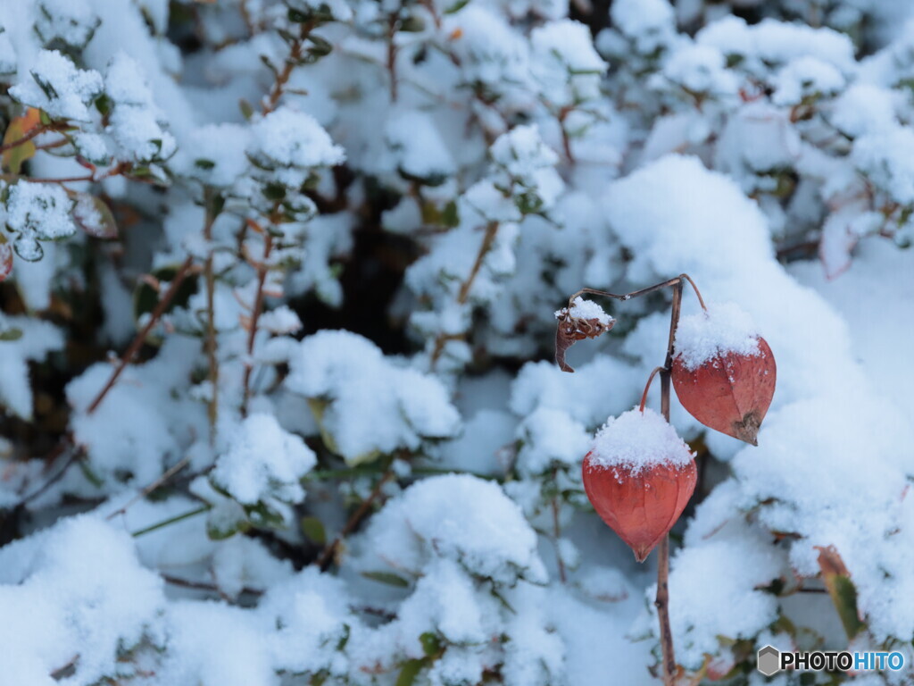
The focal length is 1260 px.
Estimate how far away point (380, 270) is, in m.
0.775
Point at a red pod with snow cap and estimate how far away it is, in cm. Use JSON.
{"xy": [639, 479], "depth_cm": 46.3}
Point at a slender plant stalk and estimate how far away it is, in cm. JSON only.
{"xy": [211, 318], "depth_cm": 61.9}
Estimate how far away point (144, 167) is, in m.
0.547
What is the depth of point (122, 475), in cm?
66.6
